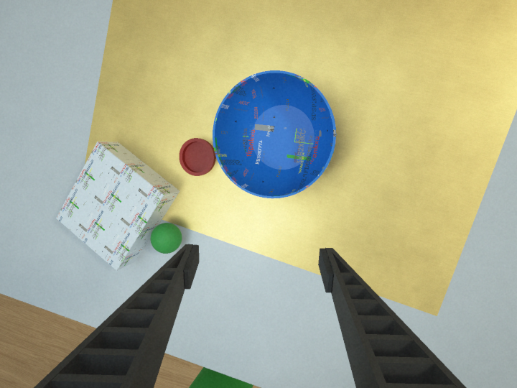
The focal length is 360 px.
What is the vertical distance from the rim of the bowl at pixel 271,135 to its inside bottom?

About 6 centimeters

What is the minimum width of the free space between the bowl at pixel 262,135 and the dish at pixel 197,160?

About 4 centimeters

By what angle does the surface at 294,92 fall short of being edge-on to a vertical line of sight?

About 36°

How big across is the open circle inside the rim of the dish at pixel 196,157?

About 4 centimeters

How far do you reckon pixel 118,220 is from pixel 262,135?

About 23 centimeters

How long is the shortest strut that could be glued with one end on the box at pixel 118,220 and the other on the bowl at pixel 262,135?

About 10 centimeters

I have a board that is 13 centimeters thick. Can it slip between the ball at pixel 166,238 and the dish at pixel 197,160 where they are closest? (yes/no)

No

